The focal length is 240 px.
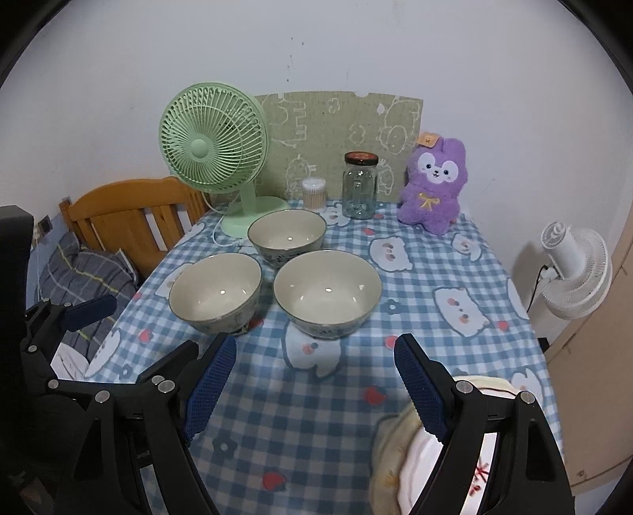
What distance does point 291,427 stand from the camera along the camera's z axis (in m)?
0.218

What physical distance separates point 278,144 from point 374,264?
37.1 cm

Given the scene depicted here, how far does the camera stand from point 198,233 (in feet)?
1.712

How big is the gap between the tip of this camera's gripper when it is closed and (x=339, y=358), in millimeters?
170

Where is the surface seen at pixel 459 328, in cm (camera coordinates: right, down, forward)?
(20.7, 8.0, 29.9)

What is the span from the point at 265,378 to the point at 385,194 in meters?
0.509

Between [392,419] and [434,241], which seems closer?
[392,419]

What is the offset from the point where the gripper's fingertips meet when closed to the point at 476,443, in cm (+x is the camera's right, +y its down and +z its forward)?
(4.5, 1.2, -8.4)

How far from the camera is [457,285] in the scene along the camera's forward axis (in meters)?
0.363

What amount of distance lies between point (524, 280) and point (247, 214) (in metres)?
0.959

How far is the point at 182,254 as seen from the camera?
1.501 feet

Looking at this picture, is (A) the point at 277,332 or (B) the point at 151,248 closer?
(A) the point at 277,332

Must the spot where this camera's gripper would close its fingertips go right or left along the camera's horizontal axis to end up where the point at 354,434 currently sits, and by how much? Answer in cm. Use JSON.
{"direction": "right", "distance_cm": 4.0}

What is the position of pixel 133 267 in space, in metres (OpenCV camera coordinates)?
(-0.759, -0.020, 0.813)

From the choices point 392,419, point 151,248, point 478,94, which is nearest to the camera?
point 392,419

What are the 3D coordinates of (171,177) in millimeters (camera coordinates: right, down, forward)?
(-415, -275, 582)

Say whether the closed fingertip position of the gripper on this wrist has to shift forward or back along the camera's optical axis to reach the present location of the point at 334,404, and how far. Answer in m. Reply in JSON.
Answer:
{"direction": "forward", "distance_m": 0.108}

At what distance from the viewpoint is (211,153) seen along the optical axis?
337mm

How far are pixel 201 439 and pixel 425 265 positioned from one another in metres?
0.431

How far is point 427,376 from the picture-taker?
8.0cm

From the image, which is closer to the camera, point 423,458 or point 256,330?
point 423,458

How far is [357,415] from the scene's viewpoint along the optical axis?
22.5 centimetres

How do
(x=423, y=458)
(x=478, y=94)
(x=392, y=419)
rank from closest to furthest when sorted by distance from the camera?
1. (x=423, y=458)
2. (x=392, y=419)
3. (x=478, y=94)

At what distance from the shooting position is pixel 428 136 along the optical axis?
43.9 centimetres

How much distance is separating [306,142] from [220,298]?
410 mm

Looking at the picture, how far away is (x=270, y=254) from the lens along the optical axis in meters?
0.350

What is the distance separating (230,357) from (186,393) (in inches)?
1.56
